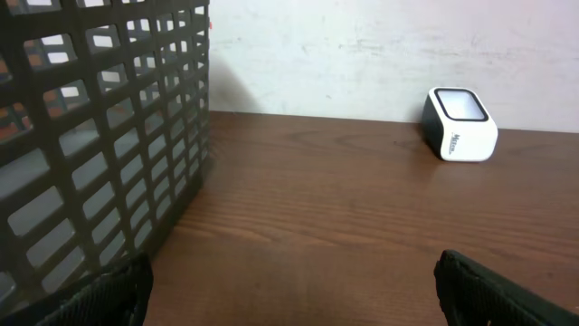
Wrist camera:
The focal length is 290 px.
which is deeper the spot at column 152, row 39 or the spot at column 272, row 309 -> The more distant is the spot at column 272, row 309.
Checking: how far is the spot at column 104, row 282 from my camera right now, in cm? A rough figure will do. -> 7 cm or so.
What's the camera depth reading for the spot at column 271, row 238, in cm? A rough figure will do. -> Roughly 33 cm from the viewpoint.
